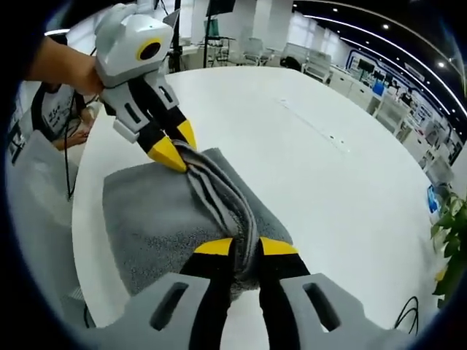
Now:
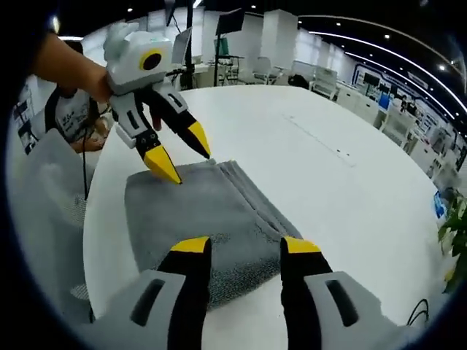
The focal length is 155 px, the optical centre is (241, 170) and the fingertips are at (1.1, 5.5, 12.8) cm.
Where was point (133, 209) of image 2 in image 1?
[112, 209]
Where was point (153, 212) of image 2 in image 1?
[133, 210]
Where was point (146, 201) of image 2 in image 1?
[126, 199]
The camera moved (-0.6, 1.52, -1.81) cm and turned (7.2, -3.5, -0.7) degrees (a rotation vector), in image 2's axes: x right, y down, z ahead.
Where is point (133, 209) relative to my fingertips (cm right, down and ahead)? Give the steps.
In image 1: (112, 209)
Lens distortion: noticeable, but triangulation still works here
Without the rotation = (112, 209) rotated by (-7.2, 3.5, 0.7) degrees = (122, 227)
Parallax in y = 227 - 209 = 18 px
Pixels from centre = 227 - 170 = 57 px
Depth = (focal length * move down - pixels from centre * move ahead) / parallax = (155 * 1.52 - 57 * (-1.81)) / 18 = (235.6 - (-103.17)) / 18 = 338.77 / 18 = 18.8 cm
Right of the camera ≈ -16.3 cm
Down from the camera ≈ 5.9 cm
Offset = (right, down, depth) - fingertips = (-16.3, 5.9, 18.8) - (1.1, 5.5, 12.8) = (-17.4, 0.4, 6.0) cm
Would the fingertips close on that exact spot? no
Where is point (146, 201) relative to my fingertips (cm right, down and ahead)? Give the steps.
In image 1: (126, 199)
Lens distortion: noticeable, but triangulation still works here
Without the rotation = (126, 199) rotated by (-7.2, 3.5, 0.7) degrees = (136, 217)
Parallax in y = 217 - 201 = 16 px
Pixels from centre = 217 - 170 = 47 px
Depth = (focal length * move down - pixels from centre * move ahead) / parallax = (155 * 1.52 - 47 * (-1.81)) / 16 = (235.6 - (-85.07)) / 16 = 320.67 / 16 = 20.0 cm
Right of the camera ≈ -14.4 cm
Down from the camera ≈ 4.7 cm
Offset = (right, down, depth) - fingertips = (-14.4, 4.7, 20.0) - (1.1, 5.5, 12.8) = (-15.5, -0.8, 7.2) cm
Would the fingertips close on that exact spot? no
